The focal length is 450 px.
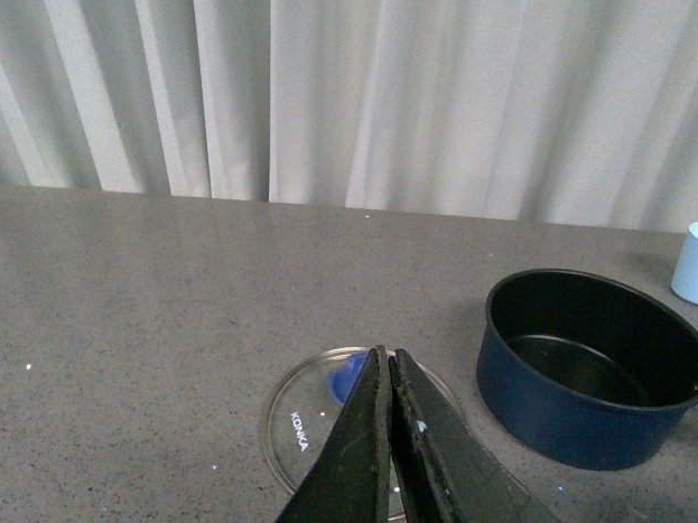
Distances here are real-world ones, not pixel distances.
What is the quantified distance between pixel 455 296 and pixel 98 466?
398 millimetres

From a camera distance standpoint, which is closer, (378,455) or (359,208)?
(378,455)

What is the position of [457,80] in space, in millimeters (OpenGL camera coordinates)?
(151, 252, -625)

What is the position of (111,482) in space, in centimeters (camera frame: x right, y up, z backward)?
(-17.6, -16.4, -32.4)

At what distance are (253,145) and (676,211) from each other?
2.207ft

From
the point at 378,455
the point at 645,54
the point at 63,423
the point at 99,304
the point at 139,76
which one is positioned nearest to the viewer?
the point at 378,455

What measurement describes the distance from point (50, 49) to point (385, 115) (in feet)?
1.70

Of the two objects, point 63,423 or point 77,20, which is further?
point 77,20

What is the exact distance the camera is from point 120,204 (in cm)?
75.1

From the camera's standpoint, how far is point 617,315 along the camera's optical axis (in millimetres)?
423

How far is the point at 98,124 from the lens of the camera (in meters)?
0.70

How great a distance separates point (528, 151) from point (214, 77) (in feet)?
1.52

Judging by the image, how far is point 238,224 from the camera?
69.8 centimetres

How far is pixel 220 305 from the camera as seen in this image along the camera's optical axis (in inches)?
20.29

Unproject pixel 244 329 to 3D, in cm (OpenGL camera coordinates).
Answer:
(-11.2, -7.4, -47.8)

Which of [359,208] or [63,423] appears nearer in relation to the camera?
[63,423]

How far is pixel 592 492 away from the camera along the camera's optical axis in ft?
1.08

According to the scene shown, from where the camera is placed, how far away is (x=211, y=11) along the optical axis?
0.58 metres

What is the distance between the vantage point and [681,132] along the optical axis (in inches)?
25.27

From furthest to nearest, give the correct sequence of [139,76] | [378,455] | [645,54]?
[139,76] > [645,54] > [378,455]

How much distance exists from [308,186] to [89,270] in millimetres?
341

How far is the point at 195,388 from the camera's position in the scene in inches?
15.99

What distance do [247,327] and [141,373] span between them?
113 millimetres
